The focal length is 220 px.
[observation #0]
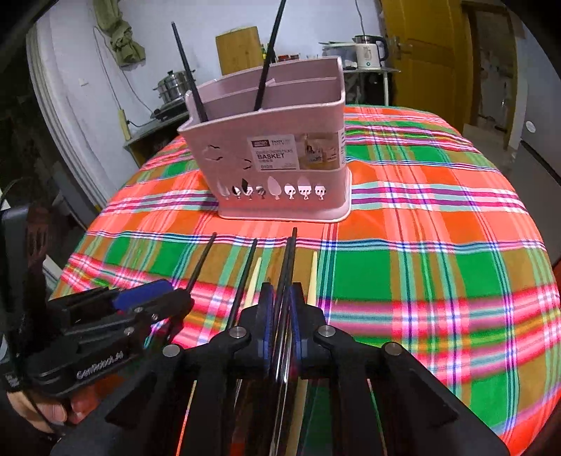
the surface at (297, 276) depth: 0.17 meters
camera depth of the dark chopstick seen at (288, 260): 0.18 meters
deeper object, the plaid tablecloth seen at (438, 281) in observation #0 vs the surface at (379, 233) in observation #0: the surface at (379, 233) in observation #0
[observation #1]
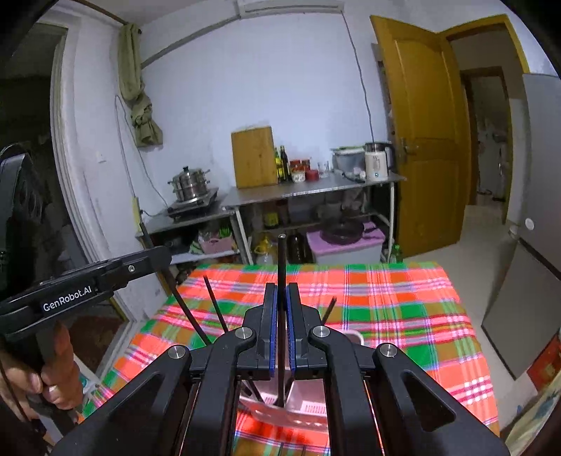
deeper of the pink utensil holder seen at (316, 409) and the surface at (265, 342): the pink utensil holder seen at (316, 409)
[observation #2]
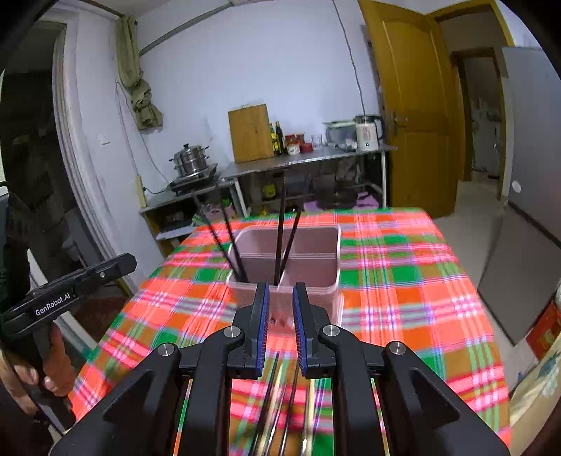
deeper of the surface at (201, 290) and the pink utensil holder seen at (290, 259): the surface at (201, 290)
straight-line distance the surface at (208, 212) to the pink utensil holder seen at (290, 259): 1.23 meters
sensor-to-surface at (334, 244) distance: 0.29 meters
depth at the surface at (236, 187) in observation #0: 0.21 meters
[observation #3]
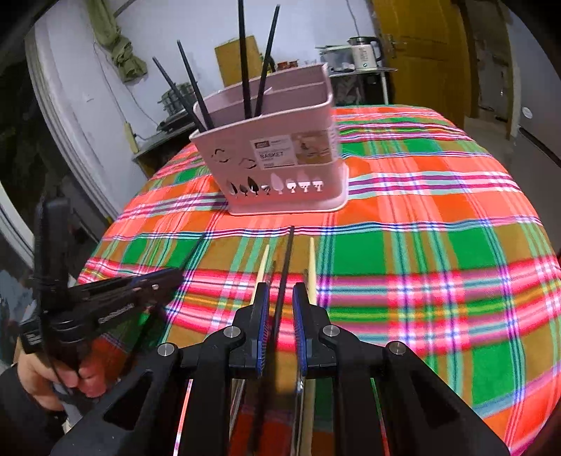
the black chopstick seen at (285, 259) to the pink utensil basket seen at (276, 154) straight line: 0.10 meters
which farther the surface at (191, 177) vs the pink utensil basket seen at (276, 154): the surface at (191, 177)
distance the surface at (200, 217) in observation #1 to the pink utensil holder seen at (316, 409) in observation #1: 1.20 meters
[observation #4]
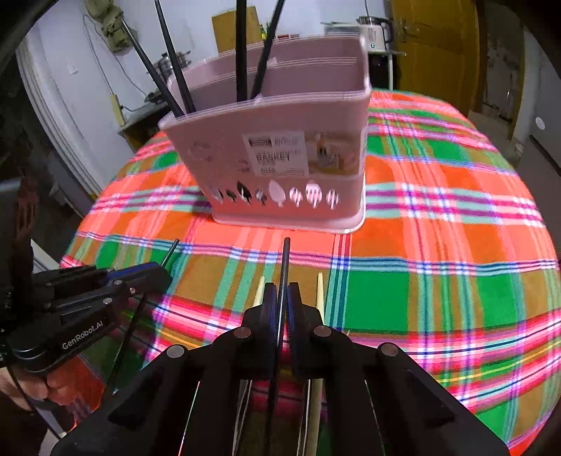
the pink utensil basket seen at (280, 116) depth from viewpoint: 0.10 meters
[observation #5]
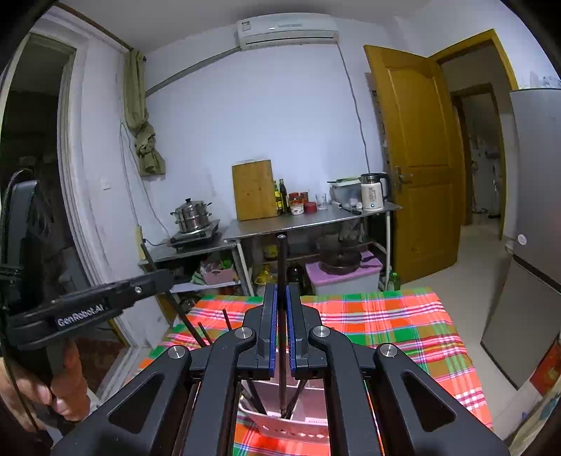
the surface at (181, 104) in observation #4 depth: 0.14 meters
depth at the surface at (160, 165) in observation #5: 1.53 meters
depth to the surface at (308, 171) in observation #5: 1.65 meters
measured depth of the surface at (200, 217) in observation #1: 1.25 meters
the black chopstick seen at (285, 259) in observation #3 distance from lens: 0.19 meters
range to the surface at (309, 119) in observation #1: 1.46 meters
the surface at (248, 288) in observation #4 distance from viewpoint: 0.16 meters
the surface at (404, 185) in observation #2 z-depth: 1.47 meters
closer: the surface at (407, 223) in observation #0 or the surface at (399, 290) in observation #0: the surface at (399, 290) in observation #0
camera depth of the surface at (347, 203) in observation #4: 0.15 meters
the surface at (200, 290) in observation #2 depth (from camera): 0.43 meters
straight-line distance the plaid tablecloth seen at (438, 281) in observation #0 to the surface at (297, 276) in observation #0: 0.12 meters
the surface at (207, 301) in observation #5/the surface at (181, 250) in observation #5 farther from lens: the surface at (181, 250) in observation #5
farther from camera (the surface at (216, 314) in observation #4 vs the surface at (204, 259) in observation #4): the surface at (204, 259) in observation #4
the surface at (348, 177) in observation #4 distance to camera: 0.13 meters
